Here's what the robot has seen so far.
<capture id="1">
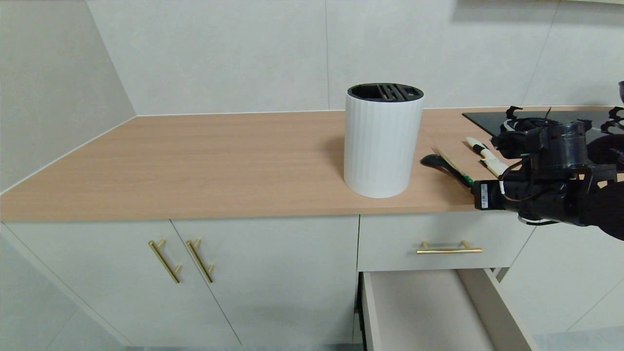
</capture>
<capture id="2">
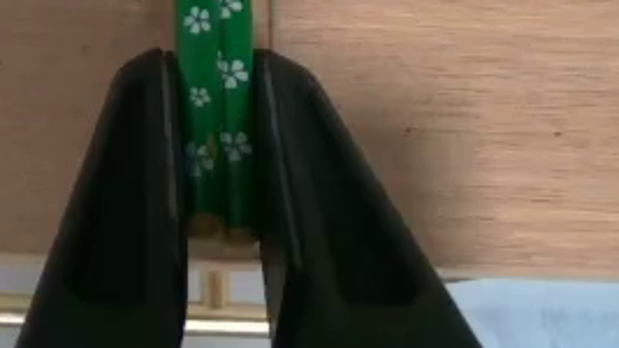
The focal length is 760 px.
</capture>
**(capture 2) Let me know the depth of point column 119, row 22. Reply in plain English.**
The camera sees point column 119, row 22 at a depth of 143 millimeters.

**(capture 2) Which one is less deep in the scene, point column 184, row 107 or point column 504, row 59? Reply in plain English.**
Point column 184, row 107 and point column 504, row 59 differ in depth, and the closer of them is point column 184, row 107.

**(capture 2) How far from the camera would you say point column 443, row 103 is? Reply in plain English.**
In camera coordinates, point column 443, row 103 has a depth of 152 millimeters.

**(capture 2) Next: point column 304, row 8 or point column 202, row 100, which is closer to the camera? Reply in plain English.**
Between point column 304, row 8 and point column 202, row 100, the one closer to the camera is point column 202, row 100.

